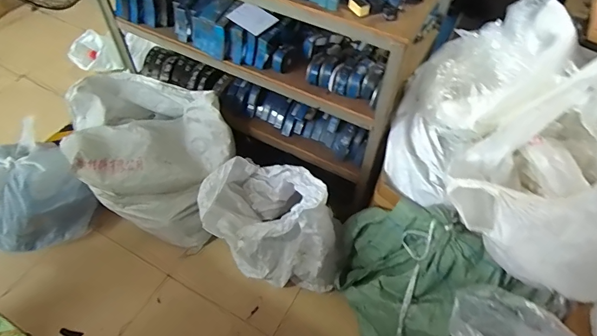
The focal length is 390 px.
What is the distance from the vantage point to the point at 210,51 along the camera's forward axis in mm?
1315

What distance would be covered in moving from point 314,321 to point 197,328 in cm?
44.5

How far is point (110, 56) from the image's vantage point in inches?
78.70

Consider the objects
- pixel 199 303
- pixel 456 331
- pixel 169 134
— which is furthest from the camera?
pixel 199 303

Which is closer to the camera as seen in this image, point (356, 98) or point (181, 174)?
point (356, 98)

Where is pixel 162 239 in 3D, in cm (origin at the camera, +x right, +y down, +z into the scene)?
(-53.1, 28.0, 155.5)

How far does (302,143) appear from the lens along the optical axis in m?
1.515

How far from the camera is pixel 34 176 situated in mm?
1397

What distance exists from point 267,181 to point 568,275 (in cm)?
96.0

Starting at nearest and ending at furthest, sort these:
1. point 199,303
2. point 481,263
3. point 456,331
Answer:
point 456,331, point 481,263, point 199,303

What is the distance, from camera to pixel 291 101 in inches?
59.21

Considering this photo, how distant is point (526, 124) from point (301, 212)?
1.987 feet

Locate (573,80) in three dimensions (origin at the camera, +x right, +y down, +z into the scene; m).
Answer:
(0.623, -0.198, 0.877)

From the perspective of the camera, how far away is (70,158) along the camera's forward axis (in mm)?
1355

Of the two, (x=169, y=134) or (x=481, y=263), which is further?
(x=169, y=134)

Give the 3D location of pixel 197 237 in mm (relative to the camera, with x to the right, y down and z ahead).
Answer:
(-403, 277, 1587)

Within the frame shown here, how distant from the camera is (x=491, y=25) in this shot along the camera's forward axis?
108.0 cm

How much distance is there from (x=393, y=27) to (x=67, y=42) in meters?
1.848

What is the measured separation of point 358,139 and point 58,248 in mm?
1214

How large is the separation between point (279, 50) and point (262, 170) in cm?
45.3

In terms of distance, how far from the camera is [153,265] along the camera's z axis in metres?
1.543

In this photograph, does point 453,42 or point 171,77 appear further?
point 171,77

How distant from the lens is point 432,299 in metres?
1.137
